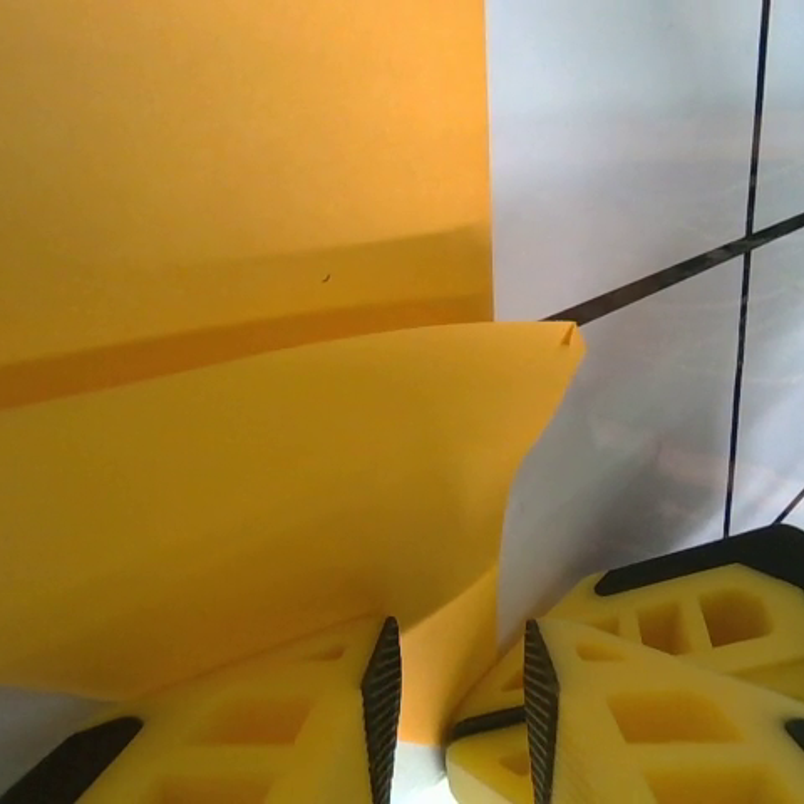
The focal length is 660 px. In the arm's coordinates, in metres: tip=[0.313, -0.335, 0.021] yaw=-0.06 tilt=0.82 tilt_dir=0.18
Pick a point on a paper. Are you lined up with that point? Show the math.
Paper: pixel (221, 503)
Going straight down, the gripper lands at: (425, 624)
Offset right in the picture ~ -0.030 m
Offset up in the picture ~ 0.030 m
Picture right, in the arm's axes = (cos(yaw), sin(yaw)) = (cos(-0.06), sin(-0.06)) = (0.998, -0.060)
Picture up, in the arm's axes = (-sin(yaw), cos(yaw)) = (0.060, 0.998)
Move = offset right * picture right + offset up * picture up = -0.030 * (0.998, -0.060) + 0.030 * (0.060, 0.998) = (-0.028, 0.032) m
Goal = tip + move = (0.313, -0.335) + (-0.028, 0.032) = (0.285, -0.303) m
Distance to move = sqrt((-0.028)**2 + 0.032**2) = 0.043 m
Lined up (within 0.02 m)? 0.043 >= 0.02, so no
